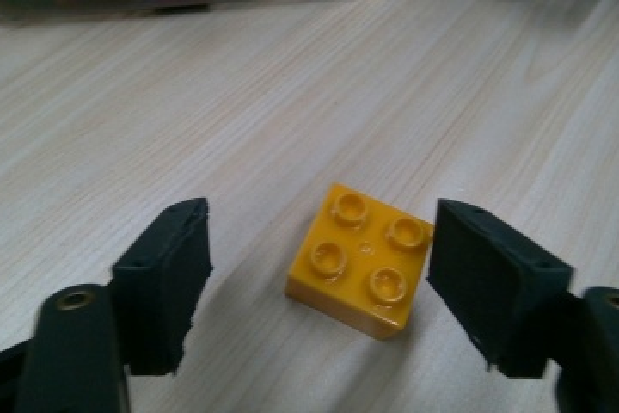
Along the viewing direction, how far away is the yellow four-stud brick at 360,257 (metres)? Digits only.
0.102

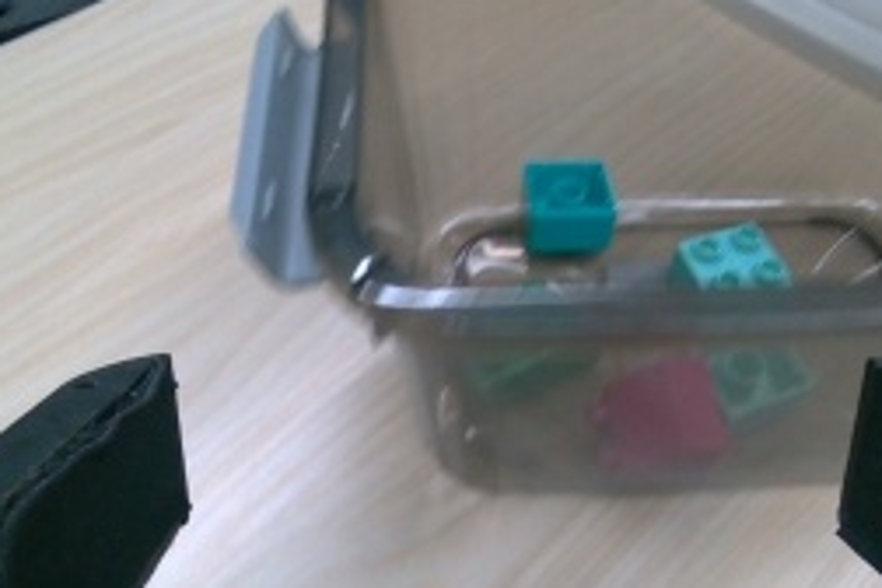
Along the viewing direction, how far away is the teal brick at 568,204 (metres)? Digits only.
0.292

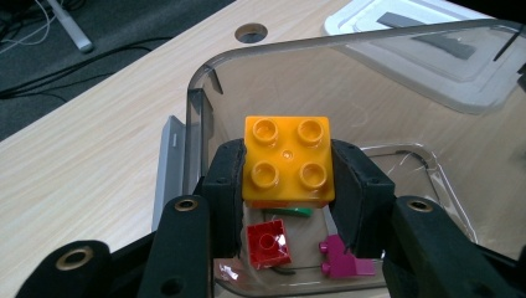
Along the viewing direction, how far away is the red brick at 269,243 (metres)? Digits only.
0.221

